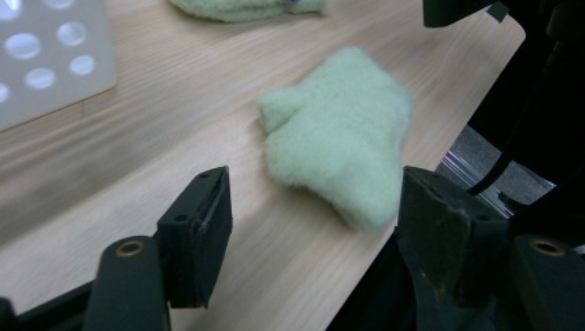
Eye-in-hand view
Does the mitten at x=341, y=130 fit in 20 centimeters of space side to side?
Yes.

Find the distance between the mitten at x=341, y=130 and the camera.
~14.4 centimeters.

